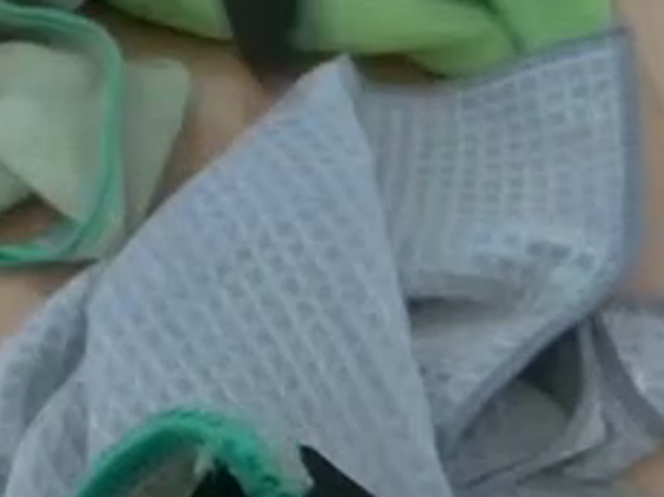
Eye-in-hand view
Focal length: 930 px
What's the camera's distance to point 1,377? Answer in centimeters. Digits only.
24.8
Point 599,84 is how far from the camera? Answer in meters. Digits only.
0.301
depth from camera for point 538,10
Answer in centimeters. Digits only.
32.0
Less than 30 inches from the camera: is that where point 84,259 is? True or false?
True.
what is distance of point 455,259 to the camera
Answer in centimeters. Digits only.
26.1
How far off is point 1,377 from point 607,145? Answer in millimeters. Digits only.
189
